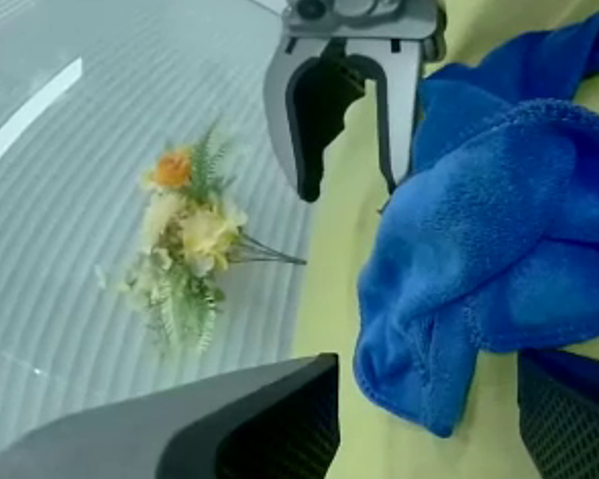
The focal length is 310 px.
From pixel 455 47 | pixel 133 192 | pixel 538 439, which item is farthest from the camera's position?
pixel 133 192

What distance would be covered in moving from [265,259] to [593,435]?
1.267 ft

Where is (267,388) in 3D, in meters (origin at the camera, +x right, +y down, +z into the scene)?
(-0.011, 0.043, 0.092)

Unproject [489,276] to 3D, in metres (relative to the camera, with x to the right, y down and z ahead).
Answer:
(0.064, 0.014, 0.092)

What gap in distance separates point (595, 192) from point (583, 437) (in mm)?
73

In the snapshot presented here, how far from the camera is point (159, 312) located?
0.293 m

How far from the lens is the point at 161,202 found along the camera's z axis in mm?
326

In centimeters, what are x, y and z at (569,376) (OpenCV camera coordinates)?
(7.7, 4.6, 6.6)

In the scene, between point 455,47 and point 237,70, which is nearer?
point 455,47

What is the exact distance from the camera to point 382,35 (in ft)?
0.519

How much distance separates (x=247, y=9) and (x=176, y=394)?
2.677 ft

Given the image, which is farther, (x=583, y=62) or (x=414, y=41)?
(x=414, y=41)

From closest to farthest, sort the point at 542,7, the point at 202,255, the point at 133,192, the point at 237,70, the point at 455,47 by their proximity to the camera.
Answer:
the point at 542,7 → the point at 455,47 → the point at 202,255 → the point at 133,192 → the point at 237,70

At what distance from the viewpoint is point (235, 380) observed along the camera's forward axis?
0.317ft

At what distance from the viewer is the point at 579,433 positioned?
0.174ft

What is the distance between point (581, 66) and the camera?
8.2 centimetres

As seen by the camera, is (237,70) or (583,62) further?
(237,70)

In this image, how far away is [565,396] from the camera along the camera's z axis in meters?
0.062

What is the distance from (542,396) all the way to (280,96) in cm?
21.5

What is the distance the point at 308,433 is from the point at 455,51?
0.322 m

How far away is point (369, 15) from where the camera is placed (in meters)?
0.154

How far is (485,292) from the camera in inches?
3.80
